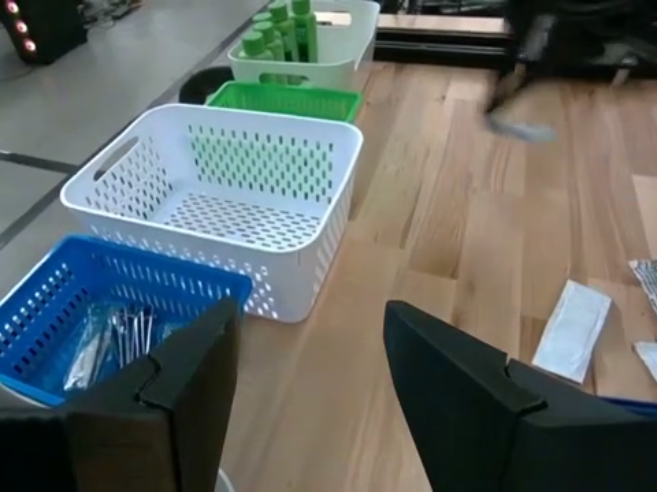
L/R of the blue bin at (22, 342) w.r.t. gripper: left
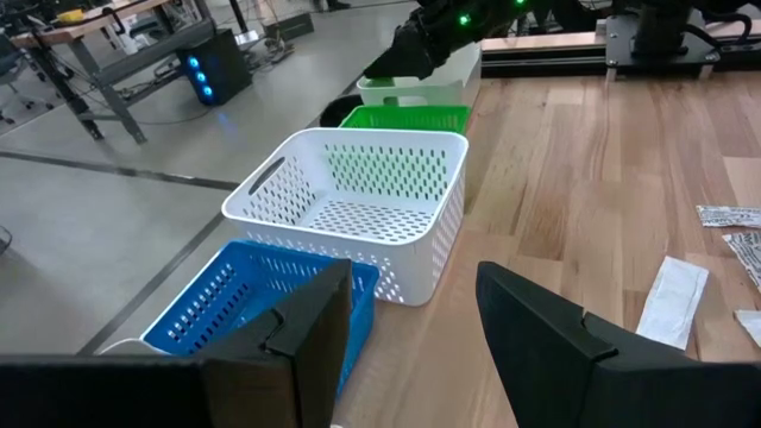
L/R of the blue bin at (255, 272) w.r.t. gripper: left
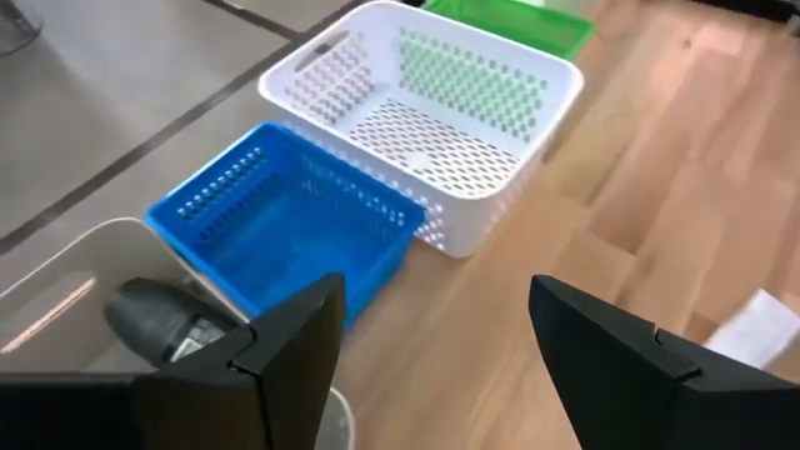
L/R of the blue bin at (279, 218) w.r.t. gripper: left
